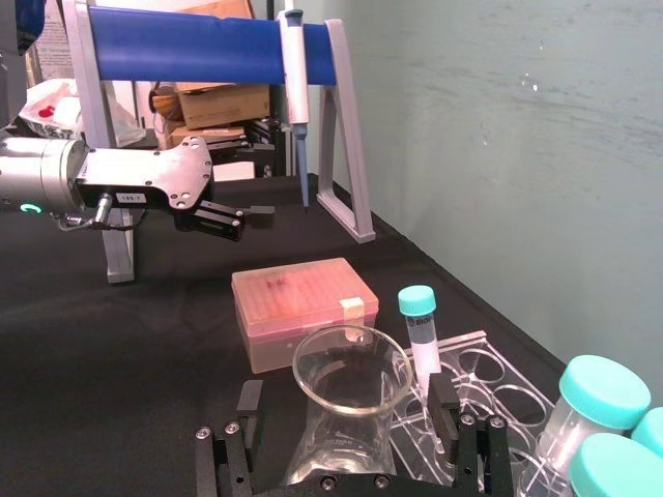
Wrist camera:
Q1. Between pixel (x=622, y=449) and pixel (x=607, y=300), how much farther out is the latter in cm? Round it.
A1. Pixel (x=607, y=300) is farther by 45 cm.

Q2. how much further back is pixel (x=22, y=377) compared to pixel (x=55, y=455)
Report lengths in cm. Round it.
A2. My estimate is 6 cm.

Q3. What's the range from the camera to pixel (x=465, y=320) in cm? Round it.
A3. Approximately 43 cm.

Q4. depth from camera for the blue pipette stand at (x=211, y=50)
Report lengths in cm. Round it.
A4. Around 43 cm.

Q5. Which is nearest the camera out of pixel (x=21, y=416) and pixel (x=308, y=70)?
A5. Pixel (x=21, y=416), by the look of it.

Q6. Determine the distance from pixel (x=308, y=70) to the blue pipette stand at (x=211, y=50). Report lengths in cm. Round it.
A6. Just about 11 cm.

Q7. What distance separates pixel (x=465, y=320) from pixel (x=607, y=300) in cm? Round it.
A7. The distance is about 33 cm.

